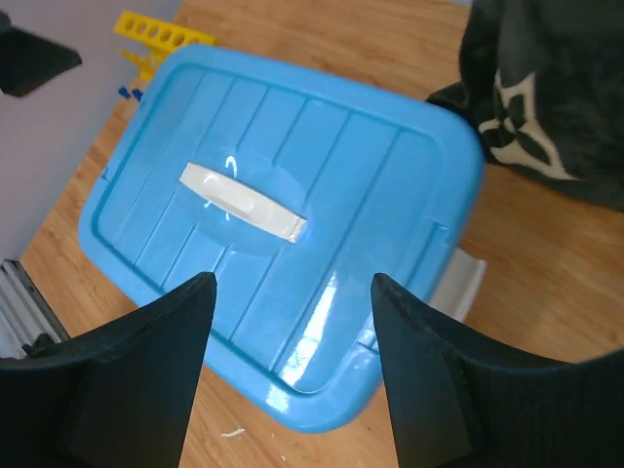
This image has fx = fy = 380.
**Question:** The point at (476, 236) nearer to the lens than the point at (117, 429)?
**Answer:** No

**Question:** Distance from the point at (444, 261) to the point at (244, 444), in cm?
**Answer:** 35.8 cm

**Question:** Pick the farther one: the point at (193, 22) or the point at (444, 261).
**Answer:** The point at (193, 22)

**Question:** Given the point at (566, 115) and the point at (244, 444), return the one closer to the camera.
**Answer:** The point at (566, 115)

**Question:** In this image, is the point at (148, 170) over 16 cm away from the camera?
**Answer:** Yes

**Question:** In the actual world, the point at (476, 236) is how far from the point at (117, 429), in cm?
**Answer:** 39.1 cm

